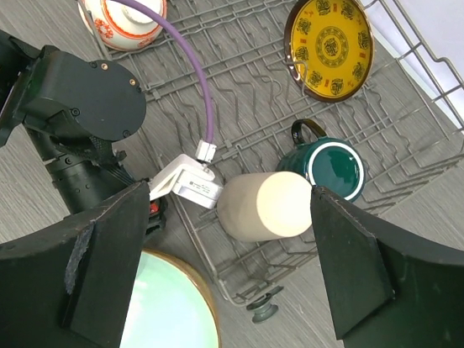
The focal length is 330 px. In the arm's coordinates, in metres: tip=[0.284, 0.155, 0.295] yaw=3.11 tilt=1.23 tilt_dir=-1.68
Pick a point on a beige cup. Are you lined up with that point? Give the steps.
Beige cup: pixel (262, 207)
Spot straight below the gripper: (179, 240)
Offset right in the image ≈ 0.062 m
Offset up in the image ≈ 0.021 m
Image right, in the arm's axes = (cos(yaw), sin(yaw)) = (cos(3.11), sin(3.11)) = (-1.000, 0.032)
Image up, in the arm's axes = (-sin(yaw), cos(yaw)) = (-0.032, -1.000)
Move = offset right × image right + offset up × image up = 0.062 × (-1.000, 0.032) + 0.021 × (-0.032, -1.000) = (-0.063, -0.019) m
Goal = tip + move = (0.284, 0.155) + (-0.063, -0.019) = (0.221, 0.136) m
Distance to move = √((-0.063)² + (-0.019)²) = 0.066 m
Lined up (within 0.02 m)? 0.066 ≥ 0.02, so no
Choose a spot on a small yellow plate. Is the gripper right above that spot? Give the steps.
Small yellow plate: pixel (328, 33)
Spot straight below the gripper: (179, 240)
Offset right in the image ≈ 0.174 m
Offset up in the image ≈ 0.270 m
Image right, in the arm's axes = (cos(yaw), sin(yaw)) = (cos(3.11), sin(3.11)) = (-1.000, 0.032)
Image up, in the arm's axes = (-sin(yaw), cos(yaw)) = (-0.032, -1.000)
Move = offset right × image right + offset up × image up = 0.174 × (-1.000, 0.032) + 0.270 × (-0.032, -1.000) = (-0.183, -0.264) m
Goal = tip + move = (0.284, 0.155) + (-0.183, -0.264) = (0.101, -0.109) m
Distance to move = √((-0.183)² + (-0.264)²) = 0.321 m
Lined up (within 0.02 m)? 0.321 ≥ 0.02, so no
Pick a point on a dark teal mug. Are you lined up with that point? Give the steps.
Dark teal mug: pixel (328, 161)
Spot straight below the gripper: (179, 240)
Offset right in the image ≈ 0.154 m
Offset up in the image ≈ 0.084 m
Image right, in the arm's axes = (cos(yaw), sin(yaw)) = (cos(3.11), sin(3.11)) = (-1.000, 0.032)
Image up, in the arm's axes = (-sin(yaw), cos(yaw)) = (-0.032, -1.000)
Move = offset right × image right + offset up × image up = 0.154 × (-1.000, 0.032) + 0.084 × (-0.032, -1.000) = (-0.157, -0.079) m
Goal = tip + move = (0.284, 0.155) + (-0.157, -0.079) = (0.127, 0.076) m
Distance to move = √((-0.157)² + (-0.079)²) = 0.176 m
Lined up (within 0.02 m)? 0.176 ≥ 0.02, so no
